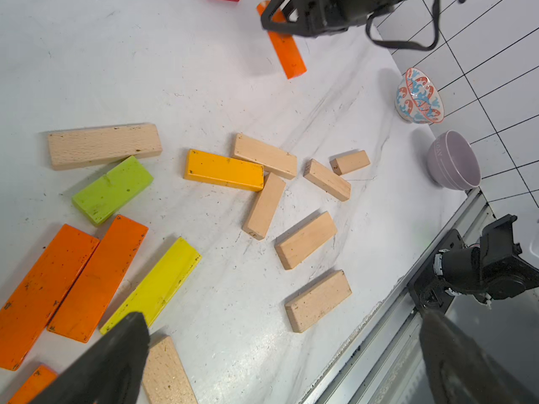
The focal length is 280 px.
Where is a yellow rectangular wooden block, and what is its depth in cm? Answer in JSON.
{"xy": [216, 169], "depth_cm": 31.4}
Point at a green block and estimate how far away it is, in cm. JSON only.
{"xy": [129, 178], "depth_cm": 26.3}
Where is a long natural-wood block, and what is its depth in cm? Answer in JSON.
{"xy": [312, 305], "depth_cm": 32.1}
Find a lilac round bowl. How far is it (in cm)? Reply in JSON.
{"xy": [453, 164], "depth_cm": 52.6}
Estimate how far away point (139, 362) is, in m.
0.09
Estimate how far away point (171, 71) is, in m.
0.34
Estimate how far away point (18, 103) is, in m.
0.25
